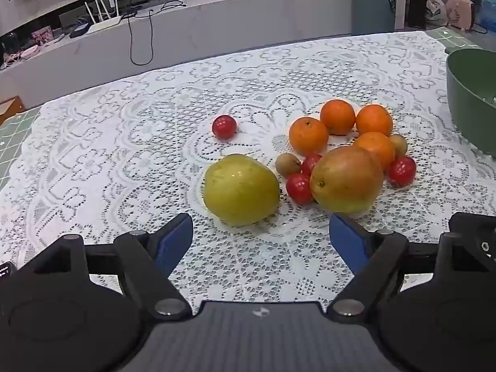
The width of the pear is 0.07 m.
